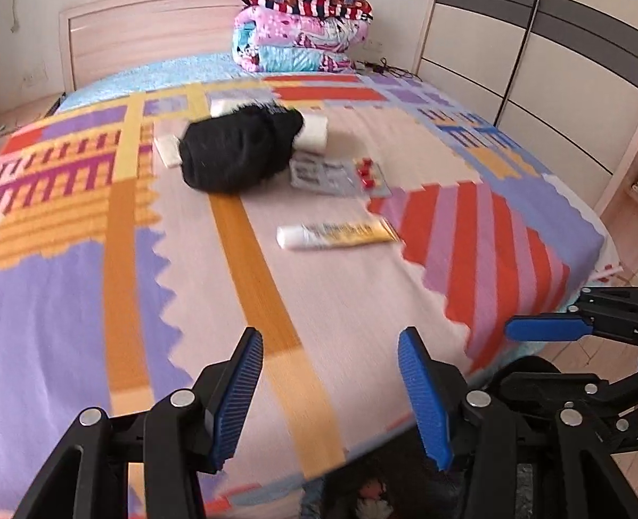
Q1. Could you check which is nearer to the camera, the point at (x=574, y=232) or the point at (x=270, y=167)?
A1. point at (x=270, y=167)

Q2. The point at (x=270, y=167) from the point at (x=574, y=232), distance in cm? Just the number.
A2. 36.2

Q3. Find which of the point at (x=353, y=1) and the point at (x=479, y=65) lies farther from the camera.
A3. point at (x=479, y=65)

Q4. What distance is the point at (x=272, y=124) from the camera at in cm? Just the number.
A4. 23.0

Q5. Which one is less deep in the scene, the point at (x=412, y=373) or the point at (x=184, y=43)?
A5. point at (x=412, y=373)

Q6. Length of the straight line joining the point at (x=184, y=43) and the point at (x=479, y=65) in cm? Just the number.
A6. 181.4

